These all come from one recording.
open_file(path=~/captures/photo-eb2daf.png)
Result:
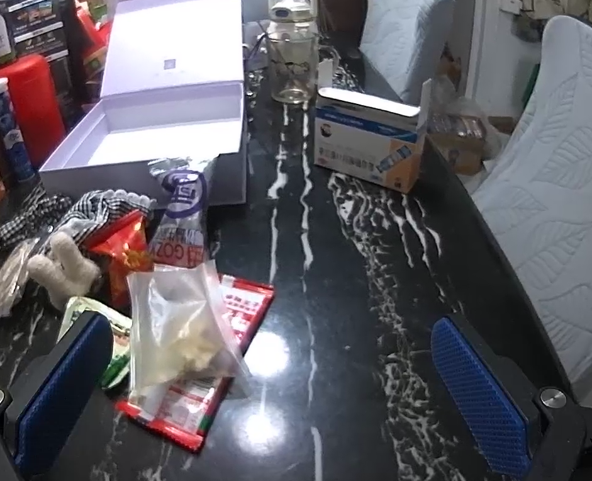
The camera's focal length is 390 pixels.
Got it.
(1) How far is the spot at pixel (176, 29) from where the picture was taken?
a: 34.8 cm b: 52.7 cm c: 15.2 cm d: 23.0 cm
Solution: b
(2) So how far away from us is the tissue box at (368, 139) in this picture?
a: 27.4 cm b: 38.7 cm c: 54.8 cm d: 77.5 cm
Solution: b
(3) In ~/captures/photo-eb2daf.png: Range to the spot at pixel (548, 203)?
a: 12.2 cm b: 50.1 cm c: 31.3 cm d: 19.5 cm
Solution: b
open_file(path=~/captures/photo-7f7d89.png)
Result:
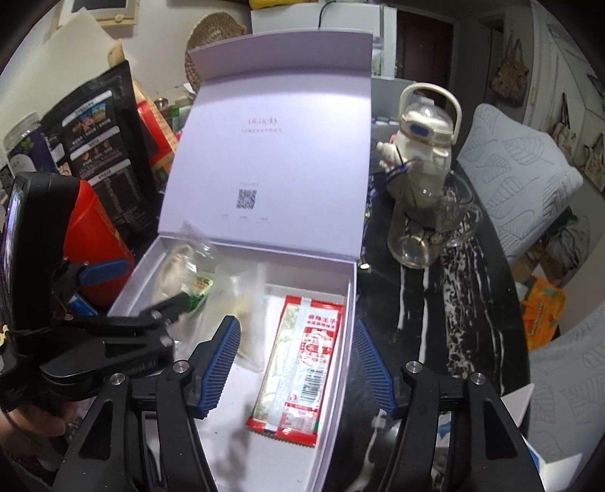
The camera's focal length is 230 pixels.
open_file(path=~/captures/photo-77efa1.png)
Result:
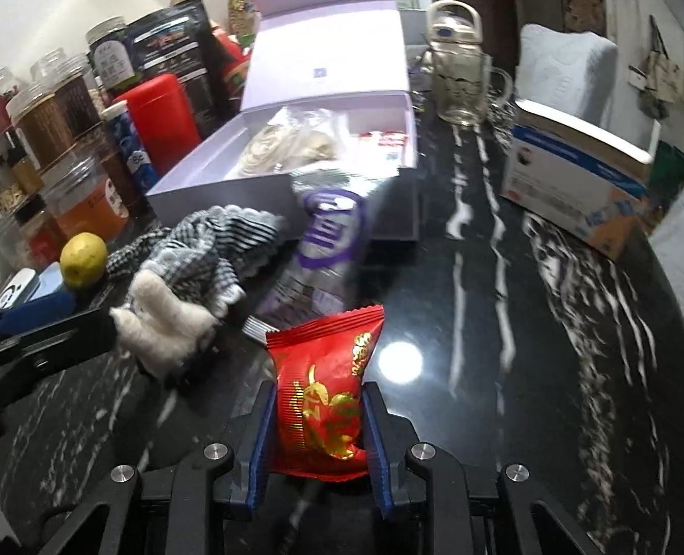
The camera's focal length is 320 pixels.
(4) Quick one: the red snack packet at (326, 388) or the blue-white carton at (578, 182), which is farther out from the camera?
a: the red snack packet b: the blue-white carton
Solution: b
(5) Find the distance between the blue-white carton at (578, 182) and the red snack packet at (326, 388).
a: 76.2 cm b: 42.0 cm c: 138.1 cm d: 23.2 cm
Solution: d
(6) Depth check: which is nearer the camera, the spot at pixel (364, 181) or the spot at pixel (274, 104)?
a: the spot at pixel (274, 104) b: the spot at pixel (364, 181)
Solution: b
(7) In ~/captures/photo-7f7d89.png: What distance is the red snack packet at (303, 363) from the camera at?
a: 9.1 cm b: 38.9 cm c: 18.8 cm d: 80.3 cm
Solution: c
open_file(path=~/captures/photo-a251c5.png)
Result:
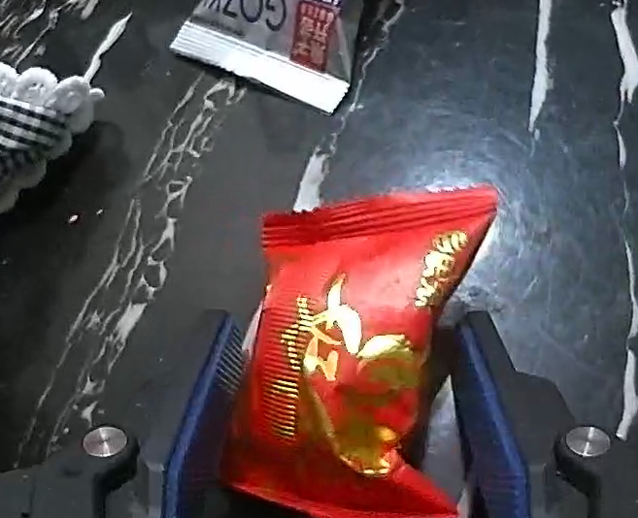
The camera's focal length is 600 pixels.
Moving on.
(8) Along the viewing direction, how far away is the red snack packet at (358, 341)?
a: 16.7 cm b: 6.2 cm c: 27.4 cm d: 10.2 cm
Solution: d
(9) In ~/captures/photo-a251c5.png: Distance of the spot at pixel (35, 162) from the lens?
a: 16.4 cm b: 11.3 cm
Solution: a
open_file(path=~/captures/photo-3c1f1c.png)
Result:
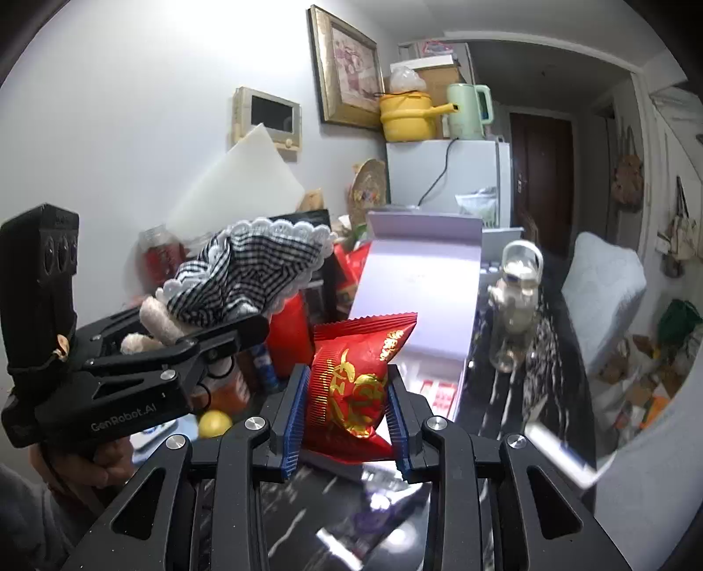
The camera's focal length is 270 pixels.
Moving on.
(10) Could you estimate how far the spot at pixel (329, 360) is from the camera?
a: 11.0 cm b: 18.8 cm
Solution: a
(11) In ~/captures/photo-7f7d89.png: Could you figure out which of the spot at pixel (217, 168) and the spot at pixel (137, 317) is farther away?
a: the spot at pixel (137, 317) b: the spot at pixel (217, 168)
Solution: b
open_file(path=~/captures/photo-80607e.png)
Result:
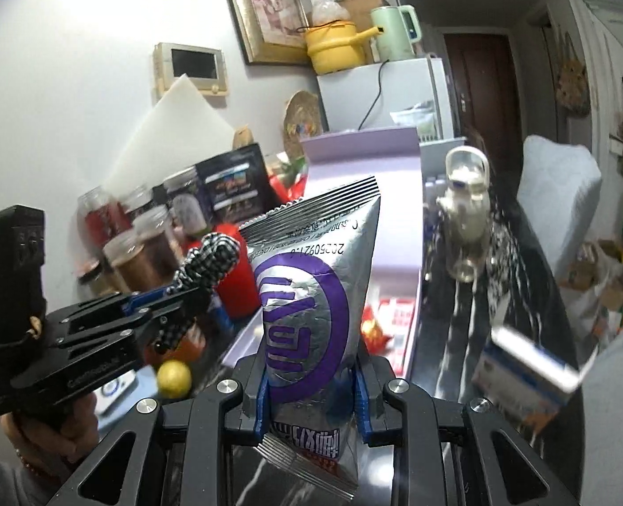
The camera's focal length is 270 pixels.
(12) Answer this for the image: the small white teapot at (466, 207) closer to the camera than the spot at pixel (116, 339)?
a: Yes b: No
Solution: b
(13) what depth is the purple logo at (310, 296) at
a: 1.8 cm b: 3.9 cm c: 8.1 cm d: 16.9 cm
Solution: c
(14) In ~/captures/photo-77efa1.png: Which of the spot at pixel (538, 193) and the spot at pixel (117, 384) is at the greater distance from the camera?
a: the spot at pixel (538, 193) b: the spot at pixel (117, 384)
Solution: a
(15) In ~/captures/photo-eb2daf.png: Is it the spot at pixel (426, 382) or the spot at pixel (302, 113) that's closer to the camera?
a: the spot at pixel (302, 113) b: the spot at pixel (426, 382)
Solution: b
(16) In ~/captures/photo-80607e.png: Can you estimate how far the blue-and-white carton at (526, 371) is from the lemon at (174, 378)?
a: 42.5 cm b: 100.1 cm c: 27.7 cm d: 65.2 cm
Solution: a
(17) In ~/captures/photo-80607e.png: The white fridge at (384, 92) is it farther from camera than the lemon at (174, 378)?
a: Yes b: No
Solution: a
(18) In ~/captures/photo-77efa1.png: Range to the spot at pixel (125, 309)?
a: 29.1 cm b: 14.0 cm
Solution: b
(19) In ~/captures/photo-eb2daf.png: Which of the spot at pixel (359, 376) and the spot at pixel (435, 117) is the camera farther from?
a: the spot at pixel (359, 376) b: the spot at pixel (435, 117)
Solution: b
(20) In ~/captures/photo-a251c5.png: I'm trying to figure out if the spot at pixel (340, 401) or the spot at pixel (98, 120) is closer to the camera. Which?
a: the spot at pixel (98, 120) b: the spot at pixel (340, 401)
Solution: b
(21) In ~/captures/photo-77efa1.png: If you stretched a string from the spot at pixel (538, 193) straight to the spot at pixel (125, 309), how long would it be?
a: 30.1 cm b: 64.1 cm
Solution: a
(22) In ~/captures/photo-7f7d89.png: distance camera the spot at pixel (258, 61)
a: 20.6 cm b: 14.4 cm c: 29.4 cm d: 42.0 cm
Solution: a
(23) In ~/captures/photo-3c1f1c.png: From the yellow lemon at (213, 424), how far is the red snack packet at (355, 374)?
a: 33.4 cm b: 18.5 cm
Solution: a
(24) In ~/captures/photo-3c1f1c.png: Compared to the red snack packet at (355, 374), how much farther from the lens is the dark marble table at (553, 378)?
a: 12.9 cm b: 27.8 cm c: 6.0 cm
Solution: b
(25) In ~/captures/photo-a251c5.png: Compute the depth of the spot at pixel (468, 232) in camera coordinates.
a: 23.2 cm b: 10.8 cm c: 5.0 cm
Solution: b
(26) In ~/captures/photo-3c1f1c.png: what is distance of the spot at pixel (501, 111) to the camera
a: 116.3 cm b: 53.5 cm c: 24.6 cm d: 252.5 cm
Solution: d
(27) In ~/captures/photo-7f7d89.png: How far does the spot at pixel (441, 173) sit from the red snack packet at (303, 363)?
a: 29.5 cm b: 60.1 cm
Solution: a
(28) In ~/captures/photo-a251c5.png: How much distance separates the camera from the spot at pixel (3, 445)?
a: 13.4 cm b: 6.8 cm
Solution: a
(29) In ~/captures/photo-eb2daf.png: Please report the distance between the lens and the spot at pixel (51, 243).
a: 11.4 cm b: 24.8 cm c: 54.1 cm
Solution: b
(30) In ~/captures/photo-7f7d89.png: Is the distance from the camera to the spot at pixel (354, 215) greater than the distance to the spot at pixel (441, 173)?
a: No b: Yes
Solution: a
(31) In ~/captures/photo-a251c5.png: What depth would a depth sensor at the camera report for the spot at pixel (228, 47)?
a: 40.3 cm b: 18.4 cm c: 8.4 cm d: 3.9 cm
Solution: b
